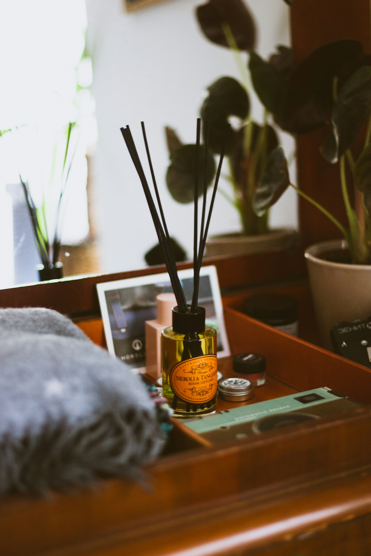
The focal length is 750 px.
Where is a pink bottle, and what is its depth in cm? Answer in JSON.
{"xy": [156, 332], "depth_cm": 77.2}
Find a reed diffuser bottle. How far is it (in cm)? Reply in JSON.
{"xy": [187, 318], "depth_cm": 69.2}
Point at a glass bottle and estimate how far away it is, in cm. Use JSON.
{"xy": [189, 364], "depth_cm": 68.5}
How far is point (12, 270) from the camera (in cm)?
82.6
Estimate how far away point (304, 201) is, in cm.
97.7
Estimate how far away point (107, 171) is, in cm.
91.3
